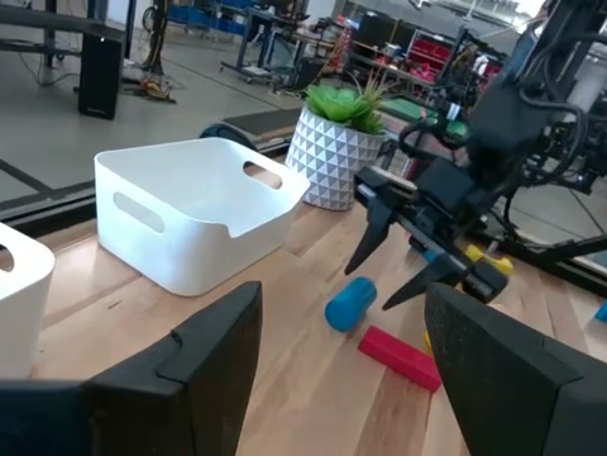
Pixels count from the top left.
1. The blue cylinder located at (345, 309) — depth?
377 mm
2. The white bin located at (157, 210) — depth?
328 mm
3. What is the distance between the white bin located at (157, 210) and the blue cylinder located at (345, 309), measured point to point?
185 mm
